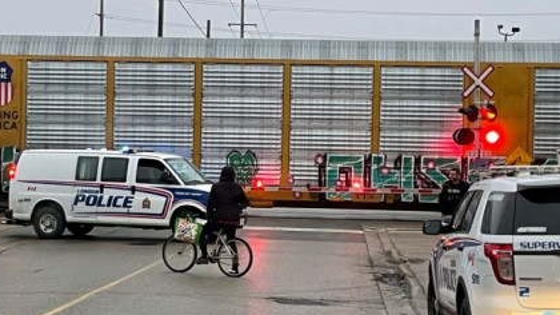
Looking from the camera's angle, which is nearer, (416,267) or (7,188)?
(416,267)

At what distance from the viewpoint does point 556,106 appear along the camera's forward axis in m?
27.9

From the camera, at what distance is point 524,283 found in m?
7.09

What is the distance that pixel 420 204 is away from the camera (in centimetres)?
2816

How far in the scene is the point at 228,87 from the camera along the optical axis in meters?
28.3

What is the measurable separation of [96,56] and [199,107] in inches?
139

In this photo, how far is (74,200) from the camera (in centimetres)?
2148

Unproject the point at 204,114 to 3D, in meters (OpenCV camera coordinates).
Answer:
(-2.28, -1.31, 28.21)

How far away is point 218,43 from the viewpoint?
94.0 feet

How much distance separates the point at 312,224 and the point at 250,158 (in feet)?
9.04

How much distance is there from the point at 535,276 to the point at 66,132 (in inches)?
902

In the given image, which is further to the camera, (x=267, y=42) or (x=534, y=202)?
(x=267, y=42)

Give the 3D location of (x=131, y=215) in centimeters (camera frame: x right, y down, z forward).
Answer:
(-339, 132, 2118)

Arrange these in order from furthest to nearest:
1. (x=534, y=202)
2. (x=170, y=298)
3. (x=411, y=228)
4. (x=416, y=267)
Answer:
(x=411, y=228) > (x=416, y=267) > (x=170, y=298) > (x=534, y=202)

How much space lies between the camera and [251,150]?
28094 mm

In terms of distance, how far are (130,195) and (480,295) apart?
14.7 m

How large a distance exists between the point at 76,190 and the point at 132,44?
8.32 m

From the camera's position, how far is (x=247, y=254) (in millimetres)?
15525

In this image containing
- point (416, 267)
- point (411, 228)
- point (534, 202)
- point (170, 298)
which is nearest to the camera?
point (534, 202)

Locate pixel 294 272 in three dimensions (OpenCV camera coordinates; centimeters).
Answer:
(24, 196, 1586)

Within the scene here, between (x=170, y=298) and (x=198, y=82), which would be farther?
(x=198, y=82)

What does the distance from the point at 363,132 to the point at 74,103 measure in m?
8.83

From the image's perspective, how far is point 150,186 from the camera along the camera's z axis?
21116mm
